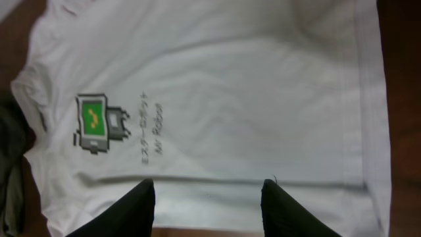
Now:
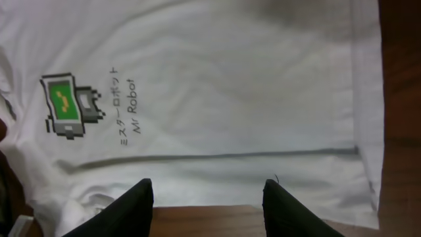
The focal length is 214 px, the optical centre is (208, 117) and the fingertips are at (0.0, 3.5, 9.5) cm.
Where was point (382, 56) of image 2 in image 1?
[387, 102]
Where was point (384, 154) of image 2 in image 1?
[392, 192]
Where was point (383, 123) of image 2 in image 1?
[390, 163]
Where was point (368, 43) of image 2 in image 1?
[375, 90]
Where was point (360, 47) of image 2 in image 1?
[368, 93]
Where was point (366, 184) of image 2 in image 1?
[374, 221]
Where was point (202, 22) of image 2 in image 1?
[230, 61]
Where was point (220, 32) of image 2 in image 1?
[244, 71]
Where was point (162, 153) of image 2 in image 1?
[180, 174]
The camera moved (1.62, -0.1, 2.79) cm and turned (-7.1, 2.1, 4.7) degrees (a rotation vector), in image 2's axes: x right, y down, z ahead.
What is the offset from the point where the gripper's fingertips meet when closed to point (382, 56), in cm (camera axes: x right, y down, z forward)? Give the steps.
Match in image 1: (387, 102)
Lens distortion: small
With the camera's turn undone = (387, 102) rotated by (7.1, -2.1, -4.7) degrees = (375, 62)
Disparity in x = 375 - 382 = -7 px, too small to triangulate
Estimated depth: about 19.2 cm
Right of the camera: about 15.8 cm
Down from the camera: about -5.5 cm
From the fingertips = (right, down, depth) - fingertips = (15.8, -5.5, 19.2) - (0.0, 3.5, 9.5) = (15.8, -9.0, 9.7) cm
Would the fingertips close on that exact spot? no
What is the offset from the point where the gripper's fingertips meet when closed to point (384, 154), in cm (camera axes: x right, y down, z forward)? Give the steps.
Match in image 1: (392, 192)
Lens distortion: small
With the camera's turn undone = (392, 192) rotated by (7.1, -2.1, -4.7) degrees = (378, 148)
Disparity in x = 378 - 384 = -6 px, too small to triangulate
Estimated depth: about 20.4 cm
Right of the camera: about 17.0 cm
Down from the camera: about 3.6 cm
From the fingertips = (right, down, depth) - fingertips = (17.0, 3.6, 20.4) - (0.0, 3.5, 9.5) = (17.0, 0.1, 10.9) cm
Would the fingertips close on that exact spot? no
